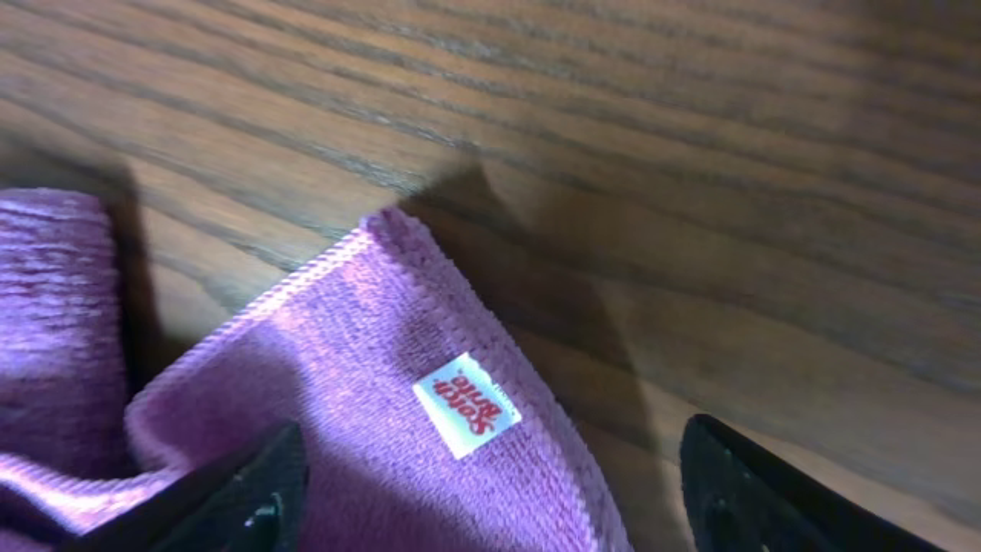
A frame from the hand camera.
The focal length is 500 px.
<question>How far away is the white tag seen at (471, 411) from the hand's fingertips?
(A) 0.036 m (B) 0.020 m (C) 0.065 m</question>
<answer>B</answer>
